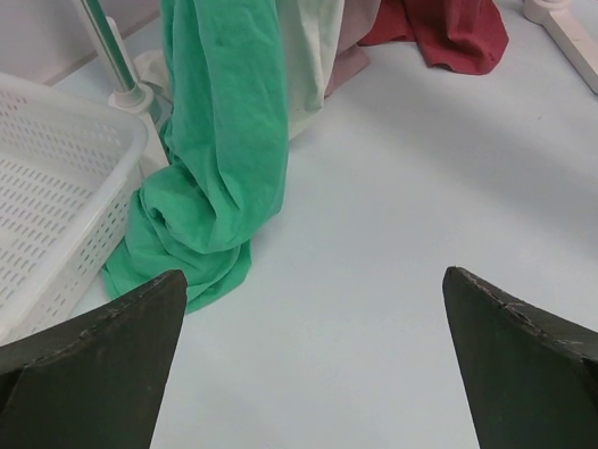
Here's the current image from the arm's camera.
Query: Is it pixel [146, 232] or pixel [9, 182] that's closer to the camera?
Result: Pixel [146, 232].
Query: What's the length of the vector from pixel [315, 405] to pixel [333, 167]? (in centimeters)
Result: 25.7 cm.
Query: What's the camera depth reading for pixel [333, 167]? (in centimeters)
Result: 50.9 cm.
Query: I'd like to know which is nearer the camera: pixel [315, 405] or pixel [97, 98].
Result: Pixel [315, 405].
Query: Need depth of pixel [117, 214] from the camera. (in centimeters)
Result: 41.5 cm.
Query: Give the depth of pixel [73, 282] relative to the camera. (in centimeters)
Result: 40.0 cm.
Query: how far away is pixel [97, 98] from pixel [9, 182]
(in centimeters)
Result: 15.7 cm.
